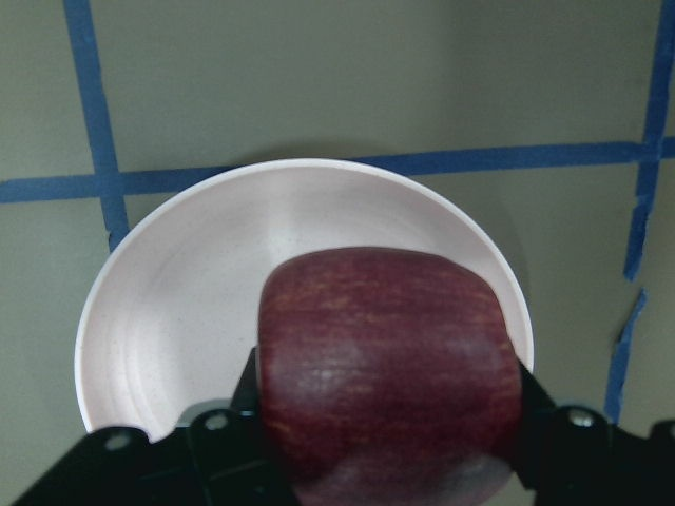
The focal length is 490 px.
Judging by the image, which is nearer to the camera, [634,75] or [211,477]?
[211,477]

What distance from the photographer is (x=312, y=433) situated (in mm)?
113

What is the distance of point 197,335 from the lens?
0.227m

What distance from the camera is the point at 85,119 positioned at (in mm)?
200

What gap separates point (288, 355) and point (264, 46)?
13.3 cm

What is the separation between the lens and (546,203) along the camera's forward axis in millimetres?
226

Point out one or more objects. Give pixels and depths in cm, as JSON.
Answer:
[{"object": "plate", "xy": [179, 316], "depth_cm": 22.2}, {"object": "apple", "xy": [390, 369], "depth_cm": 11.6}]

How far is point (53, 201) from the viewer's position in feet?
0.688

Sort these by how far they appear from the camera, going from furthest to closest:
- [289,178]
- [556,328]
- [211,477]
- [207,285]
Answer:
[556,328] > [207,285] > [289,178] > [211,477]

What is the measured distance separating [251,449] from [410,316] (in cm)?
4.8

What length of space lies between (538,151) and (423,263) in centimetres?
11.3

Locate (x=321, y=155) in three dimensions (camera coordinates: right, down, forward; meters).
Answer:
(-0.011, -0.041, 0.212)

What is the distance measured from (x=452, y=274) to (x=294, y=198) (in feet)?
0.292

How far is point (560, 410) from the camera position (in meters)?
0.112

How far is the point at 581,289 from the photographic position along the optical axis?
241mm

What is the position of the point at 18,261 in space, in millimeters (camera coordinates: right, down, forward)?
(-144, 5, 216)

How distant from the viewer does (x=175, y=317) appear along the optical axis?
0.728 feet

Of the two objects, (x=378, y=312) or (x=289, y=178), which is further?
(x=289, y=178)
